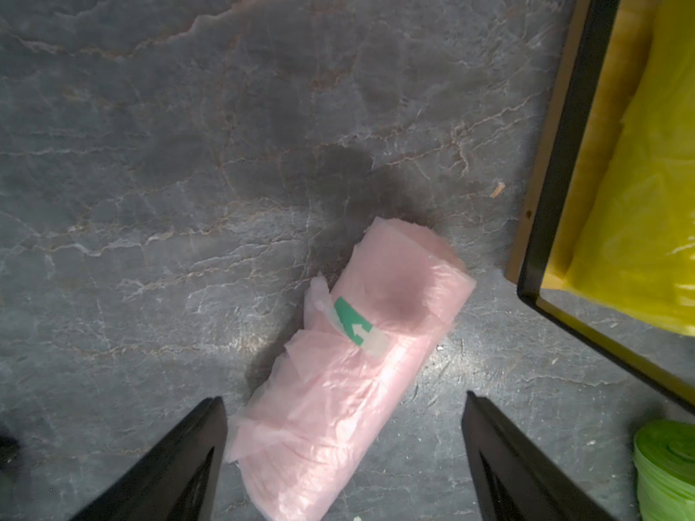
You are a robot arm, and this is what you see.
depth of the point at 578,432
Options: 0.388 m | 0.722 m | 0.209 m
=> 0.209 m
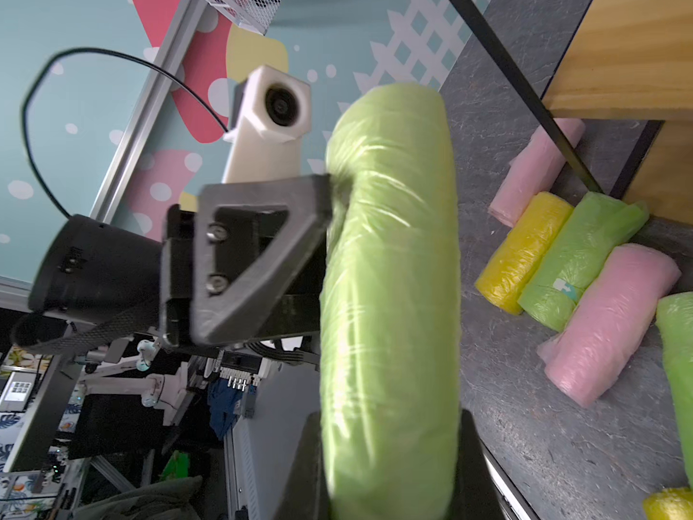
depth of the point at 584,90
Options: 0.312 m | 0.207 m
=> 0.207 m
